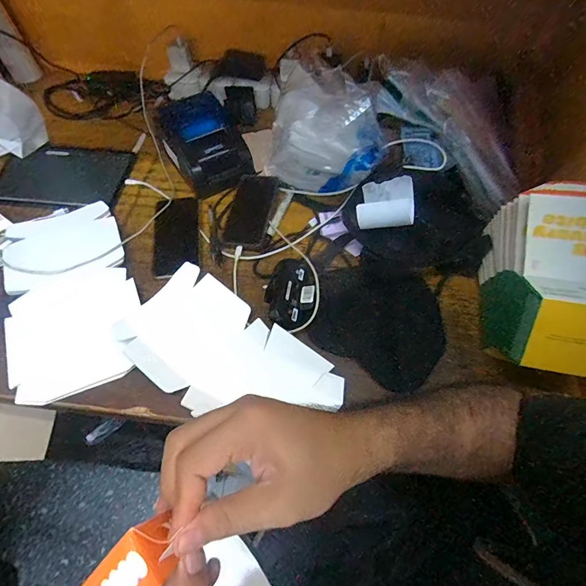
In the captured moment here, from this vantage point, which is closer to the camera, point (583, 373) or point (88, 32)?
point (583, 373)

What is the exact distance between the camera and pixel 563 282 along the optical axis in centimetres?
42.8

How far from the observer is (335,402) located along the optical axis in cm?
49.2

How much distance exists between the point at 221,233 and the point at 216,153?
0.488ft

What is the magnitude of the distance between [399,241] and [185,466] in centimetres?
49.5

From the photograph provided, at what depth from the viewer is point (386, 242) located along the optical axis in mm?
617

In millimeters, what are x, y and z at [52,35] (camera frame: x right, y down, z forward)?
(-562, -603, 848)

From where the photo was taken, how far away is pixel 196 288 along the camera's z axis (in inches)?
22.41

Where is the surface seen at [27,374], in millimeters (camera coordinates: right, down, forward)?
(-370, 113, 504)

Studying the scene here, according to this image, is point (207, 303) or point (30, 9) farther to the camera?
point (30, 9)

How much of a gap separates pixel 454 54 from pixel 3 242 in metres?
0.793

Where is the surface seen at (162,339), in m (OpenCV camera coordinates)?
(-0.191, 0.068, 0.529)

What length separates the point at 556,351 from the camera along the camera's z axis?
0.423 metres

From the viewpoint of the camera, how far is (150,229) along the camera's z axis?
2.106 feet

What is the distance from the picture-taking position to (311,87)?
0.579 m

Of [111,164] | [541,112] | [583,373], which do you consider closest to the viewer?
[583,373]

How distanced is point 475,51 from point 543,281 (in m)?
0.350

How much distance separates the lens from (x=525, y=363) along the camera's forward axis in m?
0.439

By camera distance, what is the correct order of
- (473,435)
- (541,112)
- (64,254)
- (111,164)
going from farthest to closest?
(111,164) > (64,254) > (541,112) > (473,435)

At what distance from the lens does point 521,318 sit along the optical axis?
44.5 centimetres

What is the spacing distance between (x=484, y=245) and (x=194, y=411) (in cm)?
49.5

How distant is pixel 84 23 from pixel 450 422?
1106 mm

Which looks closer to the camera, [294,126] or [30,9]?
[294,126]
